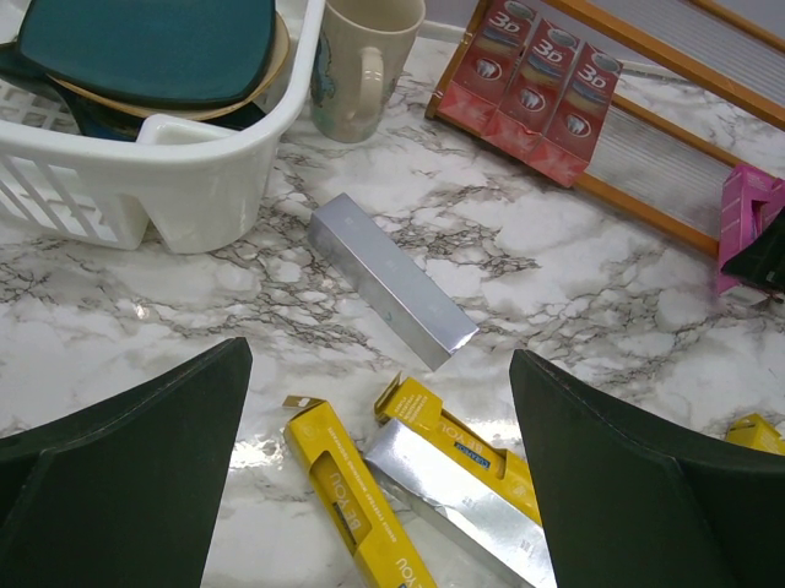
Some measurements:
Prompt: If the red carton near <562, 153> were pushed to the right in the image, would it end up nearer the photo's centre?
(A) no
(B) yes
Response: (A) no

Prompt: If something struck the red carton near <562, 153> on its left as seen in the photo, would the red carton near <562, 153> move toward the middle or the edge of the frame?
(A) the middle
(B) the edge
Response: (B) the edge

